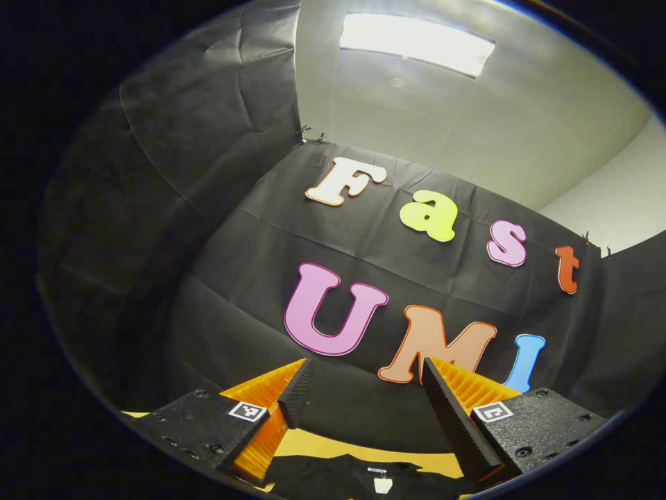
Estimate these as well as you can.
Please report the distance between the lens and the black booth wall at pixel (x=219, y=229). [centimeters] 80.3 centimeters.
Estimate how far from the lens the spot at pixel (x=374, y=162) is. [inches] 37.4 inches.
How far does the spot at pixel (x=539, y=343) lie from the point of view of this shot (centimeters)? 43.1 centimeters.
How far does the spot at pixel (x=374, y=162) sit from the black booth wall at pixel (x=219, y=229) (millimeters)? 761 millimeters.
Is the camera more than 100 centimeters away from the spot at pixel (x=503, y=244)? No.
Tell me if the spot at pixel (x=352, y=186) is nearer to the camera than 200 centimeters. Yes.
